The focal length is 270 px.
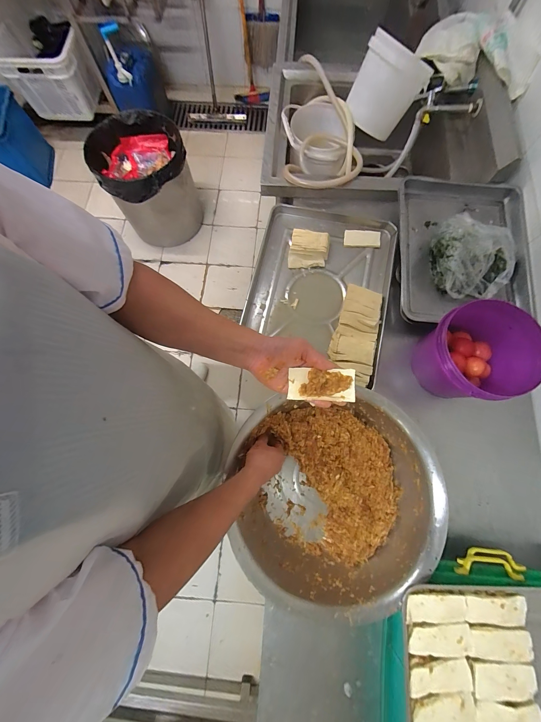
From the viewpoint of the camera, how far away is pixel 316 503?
2.350 feet

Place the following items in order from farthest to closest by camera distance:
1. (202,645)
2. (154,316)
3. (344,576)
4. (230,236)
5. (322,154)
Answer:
(230,236) > (202,645) > (322,154) > (344,576) > (154,316)

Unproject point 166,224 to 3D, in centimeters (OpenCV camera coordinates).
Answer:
(-61.1, -79.9, 157.9)

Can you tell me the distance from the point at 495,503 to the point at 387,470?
0.981ft

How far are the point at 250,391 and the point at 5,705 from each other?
137.7cm

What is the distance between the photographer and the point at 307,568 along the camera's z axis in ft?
2.066

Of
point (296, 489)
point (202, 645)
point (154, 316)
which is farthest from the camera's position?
point (202, 645)

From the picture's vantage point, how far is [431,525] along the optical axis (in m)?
0.577

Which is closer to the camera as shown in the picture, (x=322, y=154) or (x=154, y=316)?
(x=154, y=316)

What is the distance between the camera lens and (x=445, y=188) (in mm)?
853

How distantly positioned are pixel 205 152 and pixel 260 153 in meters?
0.382

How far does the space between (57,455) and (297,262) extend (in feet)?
2.645

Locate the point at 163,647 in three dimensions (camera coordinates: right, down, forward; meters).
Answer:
(-0.509, 1.361, 1.285)

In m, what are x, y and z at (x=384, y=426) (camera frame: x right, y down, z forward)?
(0.286, 0.163, 0.677)

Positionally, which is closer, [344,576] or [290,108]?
[344,576]

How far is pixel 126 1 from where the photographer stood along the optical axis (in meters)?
1.328

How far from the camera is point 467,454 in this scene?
29.61 inches

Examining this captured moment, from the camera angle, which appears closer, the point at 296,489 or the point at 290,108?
the point at 296,489

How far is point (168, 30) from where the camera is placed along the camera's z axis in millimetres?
1599

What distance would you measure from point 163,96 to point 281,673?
2.970 metres

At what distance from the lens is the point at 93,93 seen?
65.64 inches

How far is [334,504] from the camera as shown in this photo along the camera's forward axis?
2.200 ft

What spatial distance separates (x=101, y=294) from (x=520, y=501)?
99.1 cm
